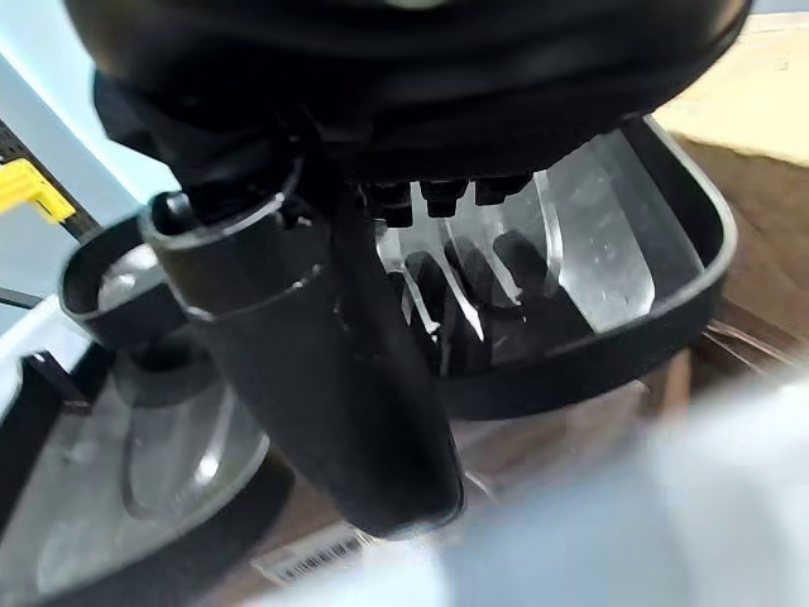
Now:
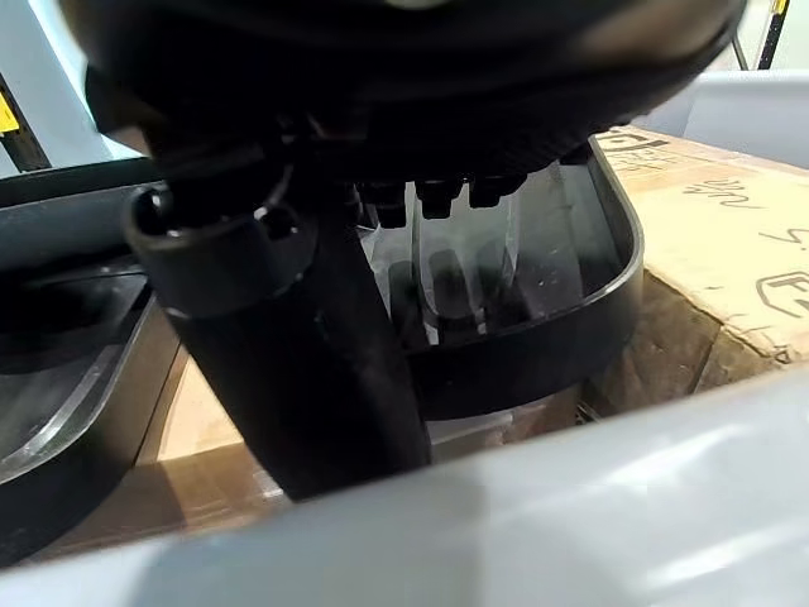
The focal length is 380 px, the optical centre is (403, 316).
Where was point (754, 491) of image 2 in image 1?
out of view
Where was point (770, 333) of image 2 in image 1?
out of view
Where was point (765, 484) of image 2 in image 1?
out of view
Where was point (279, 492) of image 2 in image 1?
hidden
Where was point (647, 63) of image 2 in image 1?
on the gripper
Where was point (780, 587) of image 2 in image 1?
out of view
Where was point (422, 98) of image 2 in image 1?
on the gripper
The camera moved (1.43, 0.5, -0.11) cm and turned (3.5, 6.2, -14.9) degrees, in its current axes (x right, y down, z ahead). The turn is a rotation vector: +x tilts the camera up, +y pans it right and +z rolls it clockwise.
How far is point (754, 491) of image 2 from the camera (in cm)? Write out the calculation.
Same point in image 1: out of view, so can't triangulate
Depth by eye ≈ 9.4 cm
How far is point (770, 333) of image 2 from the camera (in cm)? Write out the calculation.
Same point in image 1: out of view, so can't triangulate
Depth by eye ≈ 12.3 cm
